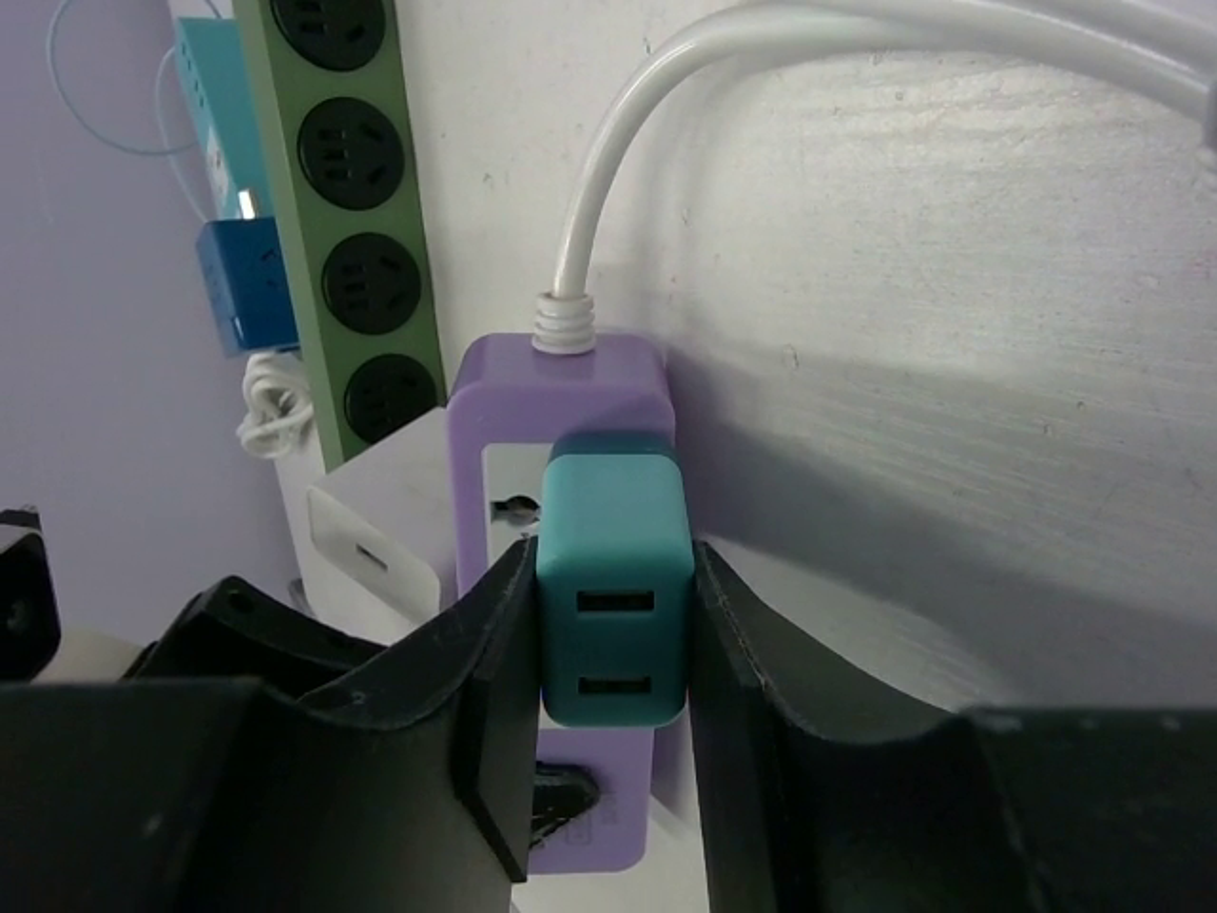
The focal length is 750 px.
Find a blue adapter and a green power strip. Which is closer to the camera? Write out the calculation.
Blue adapter: pixel (238, 286), depth ≈ 33.5 cm
Green power strip: pixel (343, 231), depth ≈ 26.4 cm
Depths: 26.4 < 33.5
Closer to the camera: green power strip
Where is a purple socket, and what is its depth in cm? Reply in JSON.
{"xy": [561, 379], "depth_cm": 14.9}
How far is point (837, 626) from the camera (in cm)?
15.7
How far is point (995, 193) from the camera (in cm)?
10.9
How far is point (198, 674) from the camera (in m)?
0.22
